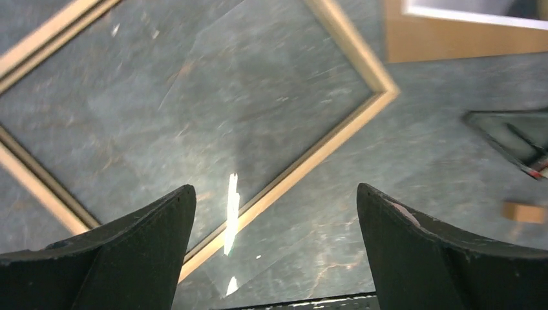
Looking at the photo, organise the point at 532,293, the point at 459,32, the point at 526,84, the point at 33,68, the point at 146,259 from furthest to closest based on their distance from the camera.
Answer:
1. the point at 526,84
2. the point at 459,32
3. the point at 33,68
4. the point at 146,259
5. the point at 532,293

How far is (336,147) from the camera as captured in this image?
37.4 cm

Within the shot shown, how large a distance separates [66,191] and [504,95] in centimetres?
63.6

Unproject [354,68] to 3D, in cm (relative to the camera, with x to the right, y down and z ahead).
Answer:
(10.6, -12.3, 38.9)

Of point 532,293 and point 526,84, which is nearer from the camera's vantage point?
point 532,293

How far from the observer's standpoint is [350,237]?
408mm

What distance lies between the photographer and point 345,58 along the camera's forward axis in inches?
15.20

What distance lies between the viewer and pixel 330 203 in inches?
15.75

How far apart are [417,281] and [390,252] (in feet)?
0.063

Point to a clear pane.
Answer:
[213, 116]

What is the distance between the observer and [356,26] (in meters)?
0.385

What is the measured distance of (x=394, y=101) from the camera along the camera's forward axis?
0.401m

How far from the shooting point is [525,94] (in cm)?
42.8

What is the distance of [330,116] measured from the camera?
39.0 centimetres

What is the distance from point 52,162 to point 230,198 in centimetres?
22.7

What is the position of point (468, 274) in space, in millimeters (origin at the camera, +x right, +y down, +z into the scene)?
(42, 26, 61)

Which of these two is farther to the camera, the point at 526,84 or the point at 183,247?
the point at 526,84

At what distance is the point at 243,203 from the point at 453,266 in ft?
1.089
